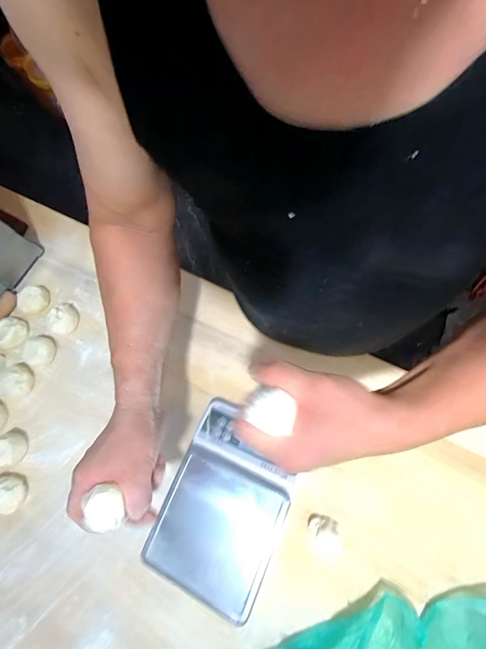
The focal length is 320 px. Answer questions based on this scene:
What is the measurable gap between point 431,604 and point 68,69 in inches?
24.00

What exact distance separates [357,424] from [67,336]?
51.8 centimetres

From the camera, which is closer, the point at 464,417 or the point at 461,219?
the point at 461,219

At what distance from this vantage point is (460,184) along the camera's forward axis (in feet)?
0.547

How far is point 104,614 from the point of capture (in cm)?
41.7

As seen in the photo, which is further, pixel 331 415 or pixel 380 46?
pixel 331 415

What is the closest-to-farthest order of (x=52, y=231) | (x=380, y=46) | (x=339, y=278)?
(x=380, y=46) → (x=339, y=278) → (x=52, y=231)

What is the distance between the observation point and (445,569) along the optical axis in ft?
1.265

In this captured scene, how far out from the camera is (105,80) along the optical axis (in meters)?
0.201

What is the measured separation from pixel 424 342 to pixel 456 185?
0.366 m

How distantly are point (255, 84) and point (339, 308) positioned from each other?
17.5 centimetres

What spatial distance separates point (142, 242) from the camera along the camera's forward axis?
0.342 metres

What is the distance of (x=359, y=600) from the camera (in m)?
0.387

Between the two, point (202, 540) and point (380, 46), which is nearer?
point (380, 46)

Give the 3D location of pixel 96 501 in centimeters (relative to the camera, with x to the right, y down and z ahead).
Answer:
(-12.9, 15.5, 28.3)

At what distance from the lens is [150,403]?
1.093 feet

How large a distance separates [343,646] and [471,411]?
1.101ft

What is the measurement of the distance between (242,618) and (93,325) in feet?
1.537

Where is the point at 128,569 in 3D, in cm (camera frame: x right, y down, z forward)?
(-15.5, 33.1, 43.7)

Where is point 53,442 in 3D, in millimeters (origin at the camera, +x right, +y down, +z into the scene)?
(-296, 184, 505)

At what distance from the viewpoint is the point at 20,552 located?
459 mm

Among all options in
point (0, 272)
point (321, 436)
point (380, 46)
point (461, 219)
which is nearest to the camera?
point (380, 46)

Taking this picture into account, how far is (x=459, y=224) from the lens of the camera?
0.586 feet
